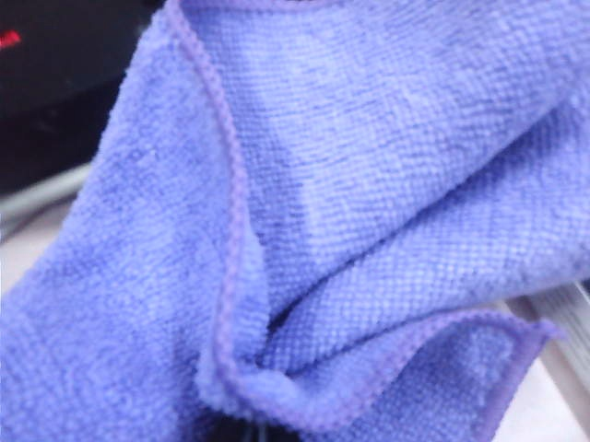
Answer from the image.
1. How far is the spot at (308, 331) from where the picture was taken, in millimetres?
92
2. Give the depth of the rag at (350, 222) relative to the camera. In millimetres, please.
89
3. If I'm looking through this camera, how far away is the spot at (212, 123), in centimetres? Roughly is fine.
8
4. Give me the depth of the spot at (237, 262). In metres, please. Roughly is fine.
0.08
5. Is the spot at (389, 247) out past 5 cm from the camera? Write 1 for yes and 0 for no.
1
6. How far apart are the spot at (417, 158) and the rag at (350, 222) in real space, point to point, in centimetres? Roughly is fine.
2
